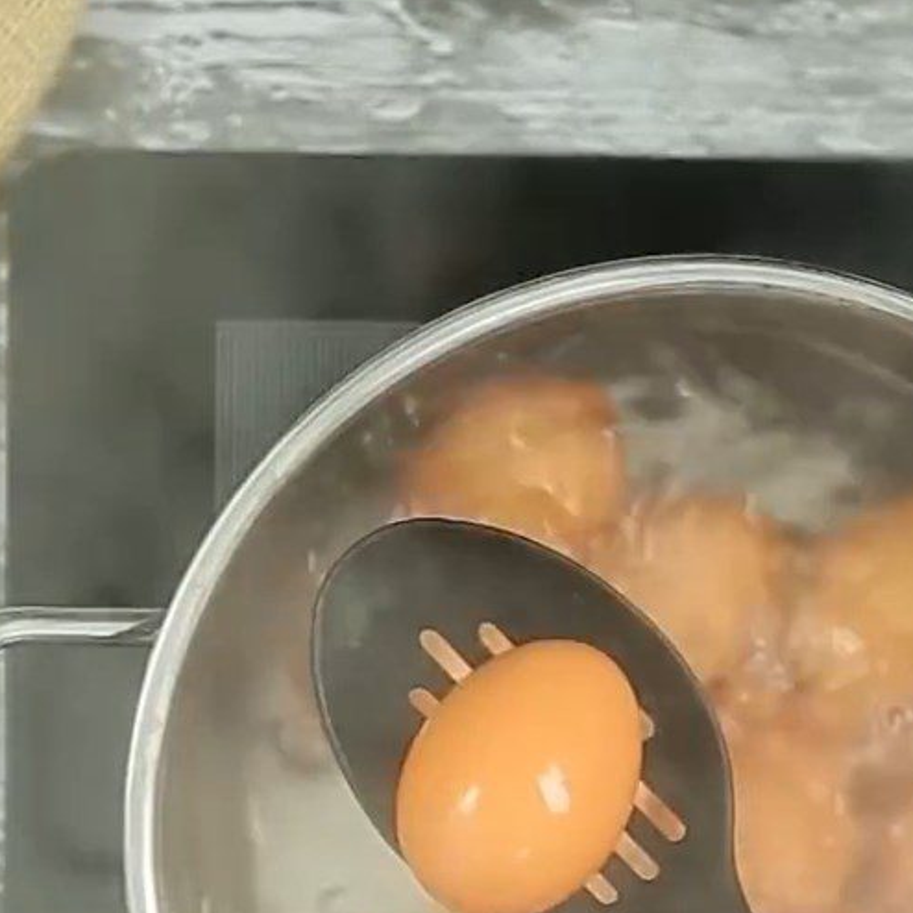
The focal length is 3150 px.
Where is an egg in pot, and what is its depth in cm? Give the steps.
Pixel: (522, 782)
Endpoints: (448, 904), (599, 653)
Size in the image = sqrt((599 - 448)**2 + (904 - 653)**2) = 293 px
True size ~ 5.6 cm
Distance from the camera = focal length * true size / size in the image = 3150 * 5.6 / 293 = 60.2 cm
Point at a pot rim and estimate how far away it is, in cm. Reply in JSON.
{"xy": [531, 313], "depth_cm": 60.7}
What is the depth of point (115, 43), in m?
0.731
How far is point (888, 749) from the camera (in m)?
0.675
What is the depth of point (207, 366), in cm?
70.0
